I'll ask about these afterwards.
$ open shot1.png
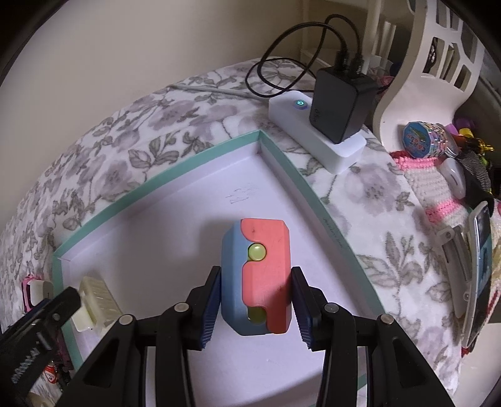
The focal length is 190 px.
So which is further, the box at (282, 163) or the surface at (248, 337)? box at (282, 163)
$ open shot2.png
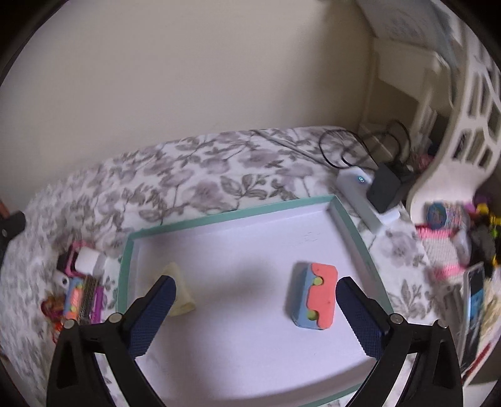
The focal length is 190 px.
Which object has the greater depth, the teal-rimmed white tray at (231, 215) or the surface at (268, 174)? surface at (268, 174)
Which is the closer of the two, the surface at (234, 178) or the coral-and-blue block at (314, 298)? coral-and-blue block at (314, 298)
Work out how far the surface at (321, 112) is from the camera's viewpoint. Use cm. 42.7
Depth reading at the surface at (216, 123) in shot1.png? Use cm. 21.4
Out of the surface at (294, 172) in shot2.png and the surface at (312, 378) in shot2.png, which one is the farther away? surface at (294, 172) in shot2.png
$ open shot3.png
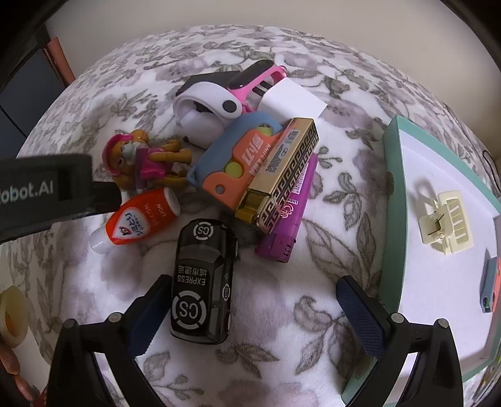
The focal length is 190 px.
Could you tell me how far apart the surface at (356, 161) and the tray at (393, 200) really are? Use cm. 4.5
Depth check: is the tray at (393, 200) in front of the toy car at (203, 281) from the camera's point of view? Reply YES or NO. NO
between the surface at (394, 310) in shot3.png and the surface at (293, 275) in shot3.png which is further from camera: surface at (293, 275) in shot3.png
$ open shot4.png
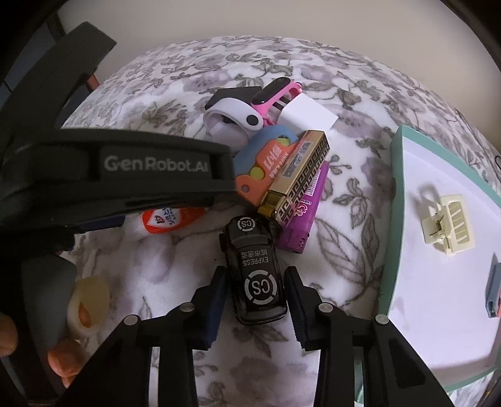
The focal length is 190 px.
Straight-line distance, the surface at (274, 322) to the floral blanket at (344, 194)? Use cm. 11.0
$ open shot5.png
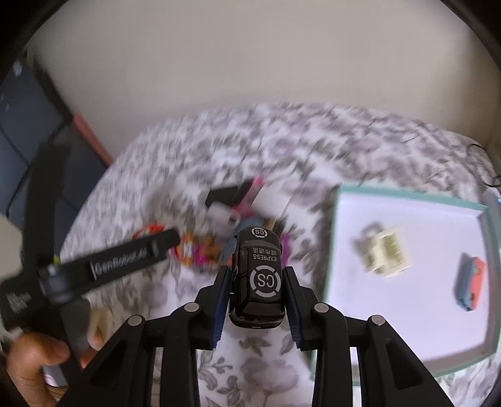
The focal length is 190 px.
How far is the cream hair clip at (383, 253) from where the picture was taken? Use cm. 17.1
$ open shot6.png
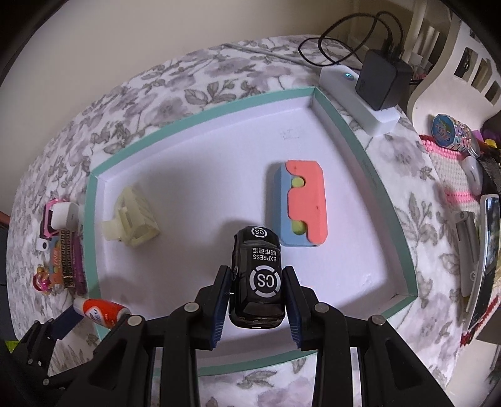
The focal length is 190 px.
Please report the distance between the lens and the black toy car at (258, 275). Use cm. 10.0
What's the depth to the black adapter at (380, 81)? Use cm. 12.0
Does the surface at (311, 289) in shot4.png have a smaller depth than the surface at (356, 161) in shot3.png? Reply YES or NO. YES
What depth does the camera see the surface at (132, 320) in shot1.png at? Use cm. 6.2
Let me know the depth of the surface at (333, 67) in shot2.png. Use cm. 33.2
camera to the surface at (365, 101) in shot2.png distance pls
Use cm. 39.3
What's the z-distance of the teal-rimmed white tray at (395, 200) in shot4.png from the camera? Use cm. 11.8
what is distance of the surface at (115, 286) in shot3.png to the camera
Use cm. 10.5
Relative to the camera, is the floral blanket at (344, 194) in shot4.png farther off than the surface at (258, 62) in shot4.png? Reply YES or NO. NO
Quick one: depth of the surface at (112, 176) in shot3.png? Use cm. 11.2
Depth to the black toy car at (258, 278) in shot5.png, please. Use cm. 10.0
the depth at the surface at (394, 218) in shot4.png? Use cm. 11.7
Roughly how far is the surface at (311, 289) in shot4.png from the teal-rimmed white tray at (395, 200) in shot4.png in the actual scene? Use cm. 9.7
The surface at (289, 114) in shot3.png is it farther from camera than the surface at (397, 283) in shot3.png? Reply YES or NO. YES
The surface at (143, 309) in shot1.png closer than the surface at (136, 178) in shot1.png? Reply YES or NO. YES
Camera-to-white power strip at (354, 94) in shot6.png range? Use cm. 16.4
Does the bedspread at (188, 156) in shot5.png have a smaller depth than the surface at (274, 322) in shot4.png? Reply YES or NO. NO
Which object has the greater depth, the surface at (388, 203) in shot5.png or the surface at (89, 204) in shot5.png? surface at (89, 204) in shot5.png
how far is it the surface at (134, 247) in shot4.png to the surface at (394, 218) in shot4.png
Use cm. 21.2
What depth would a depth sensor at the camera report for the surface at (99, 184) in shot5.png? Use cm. 57.4
